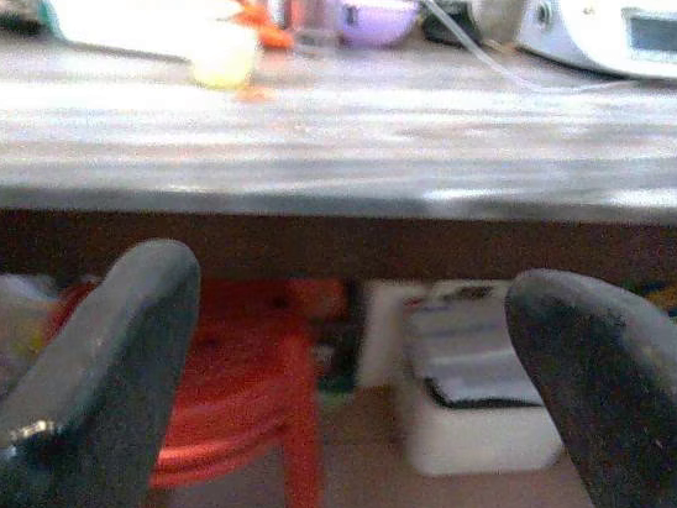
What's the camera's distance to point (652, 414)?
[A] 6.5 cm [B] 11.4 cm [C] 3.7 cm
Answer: [A]
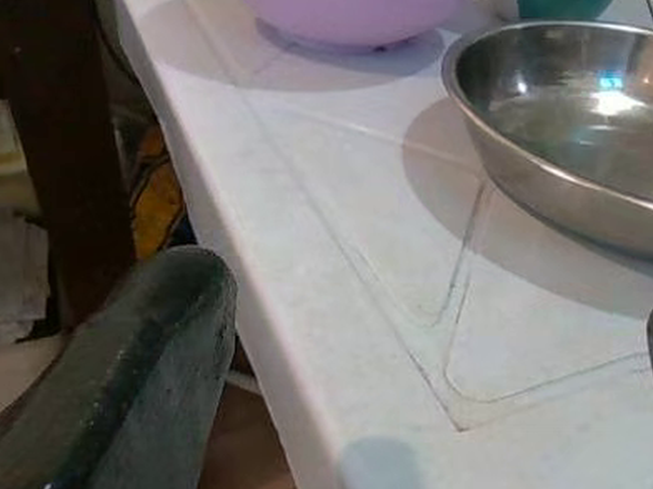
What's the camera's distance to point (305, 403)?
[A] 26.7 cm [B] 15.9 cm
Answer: [B]
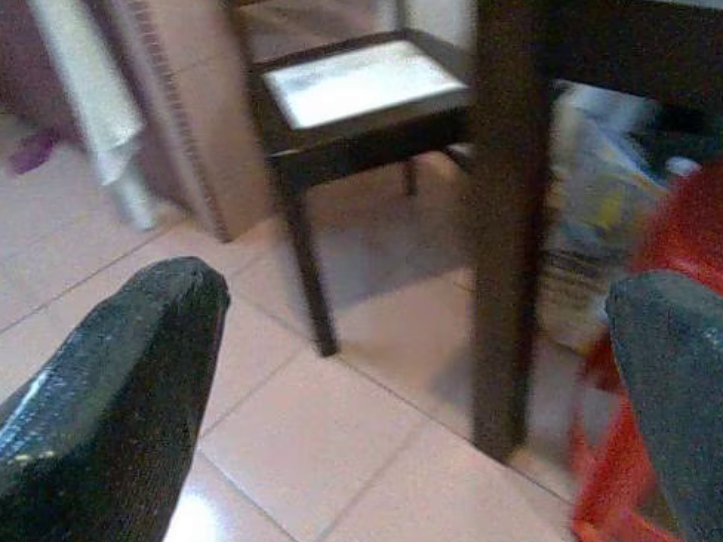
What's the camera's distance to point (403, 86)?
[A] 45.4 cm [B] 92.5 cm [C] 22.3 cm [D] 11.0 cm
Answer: [B]
